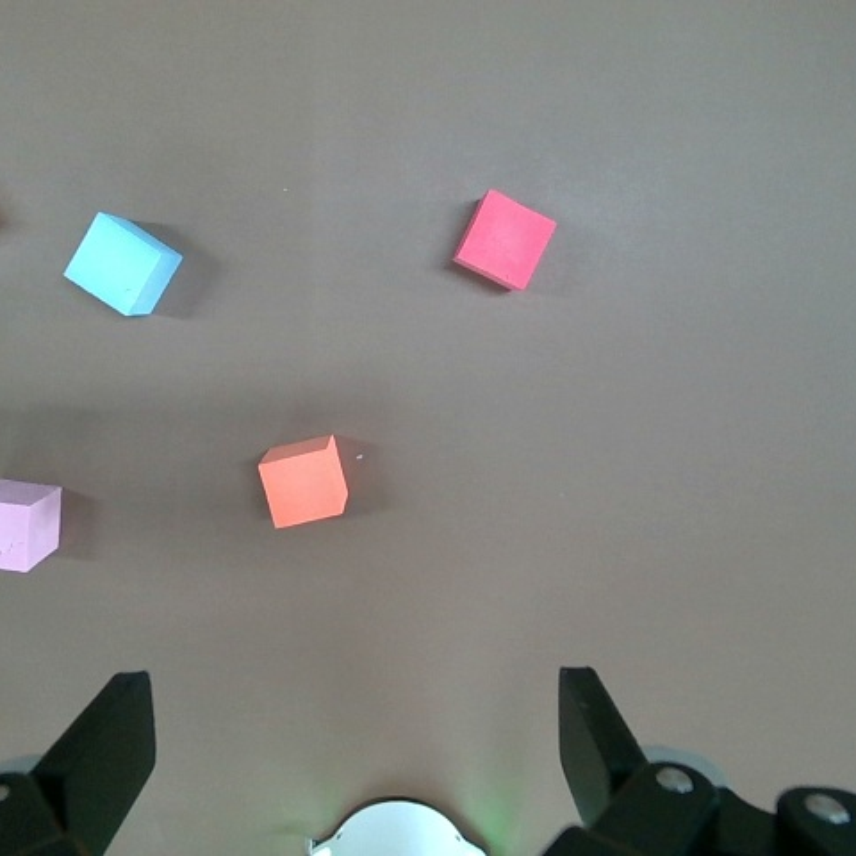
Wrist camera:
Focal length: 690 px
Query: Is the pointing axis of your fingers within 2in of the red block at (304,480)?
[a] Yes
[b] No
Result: b
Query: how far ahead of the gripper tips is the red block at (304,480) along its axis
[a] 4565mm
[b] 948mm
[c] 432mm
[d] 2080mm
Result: c
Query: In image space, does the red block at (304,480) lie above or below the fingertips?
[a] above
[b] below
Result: a
